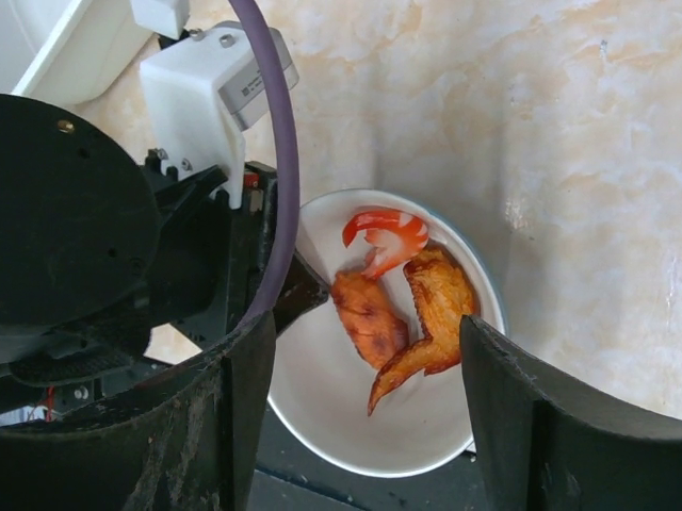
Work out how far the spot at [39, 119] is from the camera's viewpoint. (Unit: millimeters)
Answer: 115mm
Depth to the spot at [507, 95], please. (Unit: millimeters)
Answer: 266mm
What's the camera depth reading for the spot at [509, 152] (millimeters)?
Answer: 268mm
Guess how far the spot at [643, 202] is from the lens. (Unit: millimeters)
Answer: 234mm
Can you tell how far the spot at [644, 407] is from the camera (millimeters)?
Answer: 240mm
